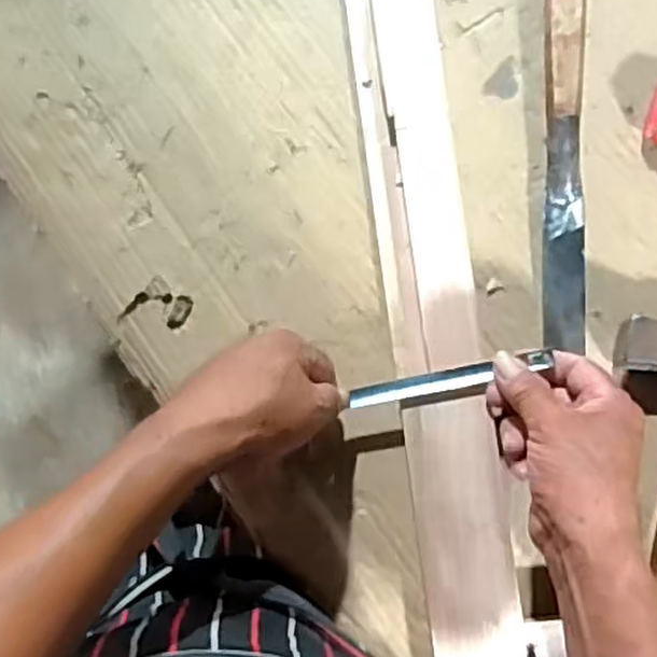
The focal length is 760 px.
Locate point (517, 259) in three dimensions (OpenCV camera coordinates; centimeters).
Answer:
(13.1, -4.7, 53.5)

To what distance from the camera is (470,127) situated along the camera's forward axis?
551 millimetres

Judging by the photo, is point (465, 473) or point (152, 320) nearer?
point (465, 473)

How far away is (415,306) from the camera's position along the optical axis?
523 mm

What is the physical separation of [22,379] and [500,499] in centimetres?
113.4

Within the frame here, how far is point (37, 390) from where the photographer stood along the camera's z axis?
1402mm

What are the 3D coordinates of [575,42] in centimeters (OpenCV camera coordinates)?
(16.6, -19.1, 52.4)

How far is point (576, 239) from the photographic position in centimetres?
52.5

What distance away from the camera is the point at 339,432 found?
534 mm

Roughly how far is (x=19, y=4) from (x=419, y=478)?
471 millimetres

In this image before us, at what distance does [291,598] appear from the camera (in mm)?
451

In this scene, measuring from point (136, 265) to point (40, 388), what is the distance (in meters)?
0.949

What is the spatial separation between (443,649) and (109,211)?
0.388 m

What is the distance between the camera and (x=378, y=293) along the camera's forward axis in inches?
21.28

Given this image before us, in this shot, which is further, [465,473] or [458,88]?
[458,88]

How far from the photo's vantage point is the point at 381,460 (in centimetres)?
52.8

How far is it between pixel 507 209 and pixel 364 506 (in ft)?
0.761

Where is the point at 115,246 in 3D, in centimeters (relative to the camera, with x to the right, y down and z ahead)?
(-15.8, -6.0, 55.8)

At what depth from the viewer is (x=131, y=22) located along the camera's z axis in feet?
1.893

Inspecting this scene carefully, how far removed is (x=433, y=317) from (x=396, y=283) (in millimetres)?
37
